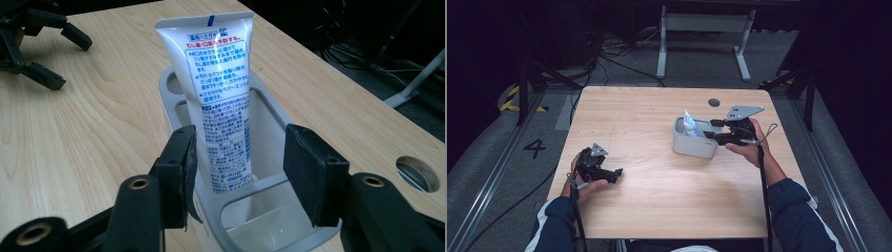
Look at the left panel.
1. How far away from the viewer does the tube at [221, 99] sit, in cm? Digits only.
13.3
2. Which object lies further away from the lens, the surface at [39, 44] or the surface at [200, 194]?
surface at [39, 44]
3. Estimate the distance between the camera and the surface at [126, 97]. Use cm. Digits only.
31.0
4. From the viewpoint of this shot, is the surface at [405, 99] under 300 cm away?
yes
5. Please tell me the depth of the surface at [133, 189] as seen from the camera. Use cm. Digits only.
6.3
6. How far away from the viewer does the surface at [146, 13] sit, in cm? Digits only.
46.2
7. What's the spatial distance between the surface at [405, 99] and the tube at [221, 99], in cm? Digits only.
167.4
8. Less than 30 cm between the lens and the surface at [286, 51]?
no
